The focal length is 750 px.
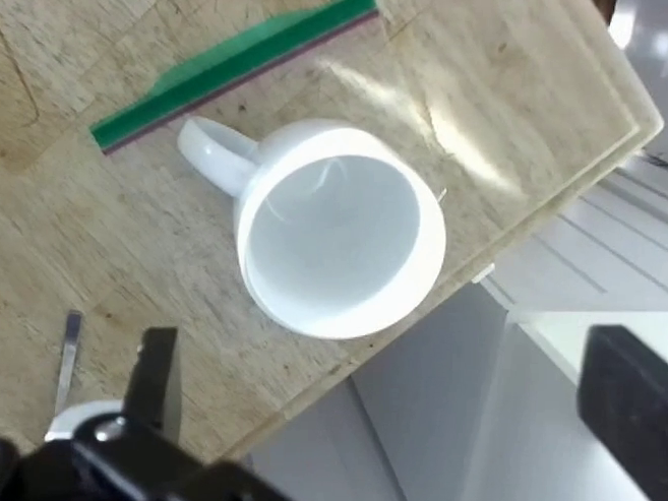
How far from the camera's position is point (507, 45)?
1.409ft

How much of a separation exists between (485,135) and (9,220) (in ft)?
0.910

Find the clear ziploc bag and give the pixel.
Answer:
(235, 71)

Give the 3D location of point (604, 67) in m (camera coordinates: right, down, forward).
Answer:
(0.151, -0.104, 0.450)

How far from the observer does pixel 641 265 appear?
2.529 feet

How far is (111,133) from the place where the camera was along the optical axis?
1.263ft

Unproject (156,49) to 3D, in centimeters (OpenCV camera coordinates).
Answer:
(-9.4, -10.6, 38.7)

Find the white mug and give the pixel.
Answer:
[343, 236]

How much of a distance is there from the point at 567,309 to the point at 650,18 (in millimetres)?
885

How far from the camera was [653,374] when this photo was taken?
14.1cm

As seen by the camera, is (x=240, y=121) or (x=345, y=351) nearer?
(x=240, y=121)

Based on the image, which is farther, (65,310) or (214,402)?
(214,402)

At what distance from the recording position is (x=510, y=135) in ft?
1.482

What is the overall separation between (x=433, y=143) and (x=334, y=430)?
1.931 ft

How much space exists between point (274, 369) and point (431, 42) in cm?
22.1

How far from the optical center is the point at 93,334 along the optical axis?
0.444m

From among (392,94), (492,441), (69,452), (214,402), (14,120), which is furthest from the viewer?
(492,441)

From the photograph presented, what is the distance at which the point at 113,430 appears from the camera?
111 mm

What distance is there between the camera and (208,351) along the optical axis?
0.467 m
